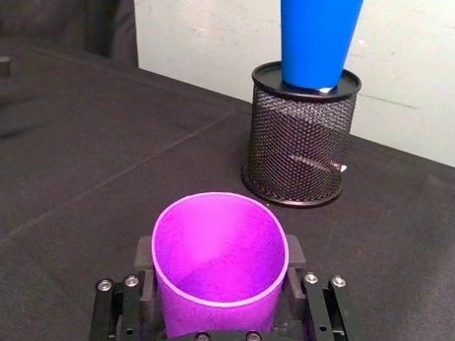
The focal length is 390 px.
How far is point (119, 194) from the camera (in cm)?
33.2
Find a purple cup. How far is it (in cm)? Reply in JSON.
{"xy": [220, 248], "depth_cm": 17.3}
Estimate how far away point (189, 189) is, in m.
0.34
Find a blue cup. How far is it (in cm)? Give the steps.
Location: (320, 0)
Edge pixels: (282, 29), (354, 29)
Size in pixels = 354 - 282 = 72 px
Physical size ≈ 4.9 cm
Depth = focal length × physical size / size in pixels = 390 × 4.9 / 72 = 26.5 cm
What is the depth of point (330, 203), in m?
0.32
